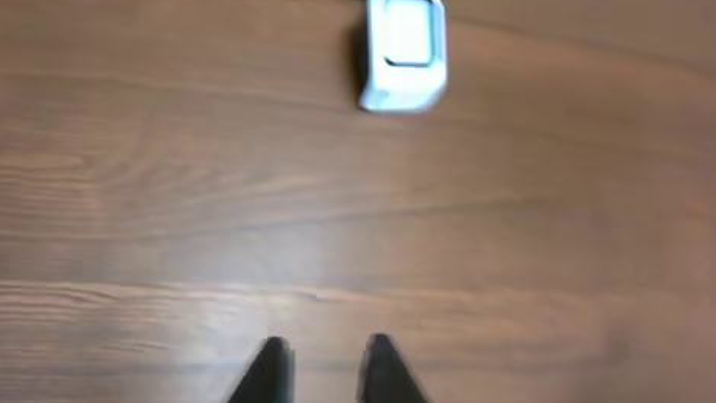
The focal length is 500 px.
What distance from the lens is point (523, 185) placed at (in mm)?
655

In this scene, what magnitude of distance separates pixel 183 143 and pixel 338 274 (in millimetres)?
213

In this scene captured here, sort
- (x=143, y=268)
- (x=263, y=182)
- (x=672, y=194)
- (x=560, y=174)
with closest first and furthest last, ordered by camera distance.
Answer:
1. (x=143, y=268)
2. (x=263, y=182)
3. (x=560, y=174)
4. (x=672, y=194)

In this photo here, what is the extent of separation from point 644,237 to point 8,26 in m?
0.811

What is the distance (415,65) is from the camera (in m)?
0.566

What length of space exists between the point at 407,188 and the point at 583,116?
0.318 metres

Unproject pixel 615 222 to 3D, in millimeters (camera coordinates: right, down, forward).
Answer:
(342, 27, 692)

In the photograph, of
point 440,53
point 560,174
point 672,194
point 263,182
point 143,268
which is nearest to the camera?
point 143,268

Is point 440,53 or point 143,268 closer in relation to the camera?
point 143,268

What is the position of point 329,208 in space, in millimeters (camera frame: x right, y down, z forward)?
(-32, 7, 547)

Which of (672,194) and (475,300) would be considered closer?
(475,300)

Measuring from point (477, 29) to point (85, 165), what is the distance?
540 mm

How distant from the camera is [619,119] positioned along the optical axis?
0.761 meters

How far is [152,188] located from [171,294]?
0.350ft

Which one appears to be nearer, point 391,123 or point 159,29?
point 159,29

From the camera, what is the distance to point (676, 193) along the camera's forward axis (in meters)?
0.755

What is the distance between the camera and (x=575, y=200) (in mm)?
678

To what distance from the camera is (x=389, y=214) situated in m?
0.572

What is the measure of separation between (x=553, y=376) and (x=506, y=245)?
15.4cm

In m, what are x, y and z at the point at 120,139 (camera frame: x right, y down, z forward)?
(-0.240, -0.063, 0.485)

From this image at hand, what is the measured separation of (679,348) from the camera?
2.187ft

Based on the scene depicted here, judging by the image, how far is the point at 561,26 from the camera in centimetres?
73.5

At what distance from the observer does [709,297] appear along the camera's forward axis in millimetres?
711
